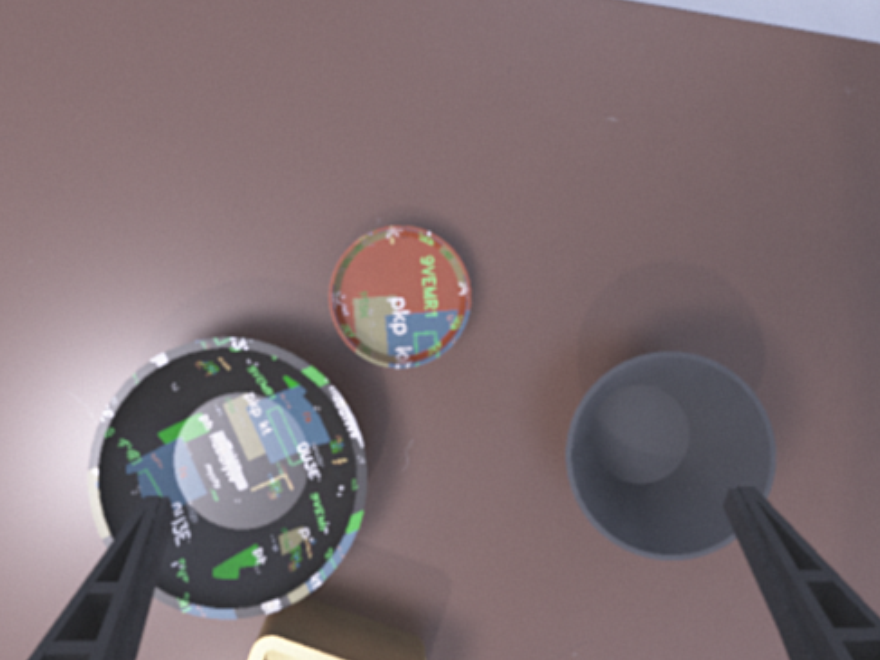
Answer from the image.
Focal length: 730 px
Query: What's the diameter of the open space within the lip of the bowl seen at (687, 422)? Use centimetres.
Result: 8.5
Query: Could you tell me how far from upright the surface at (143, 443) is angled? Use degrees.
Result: 44
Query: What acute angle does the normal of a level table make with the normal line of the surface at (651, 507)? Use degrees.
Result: 65
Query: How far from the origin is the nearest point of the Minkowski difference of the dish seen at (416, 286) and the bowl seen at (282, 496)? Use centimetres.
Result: 2.3
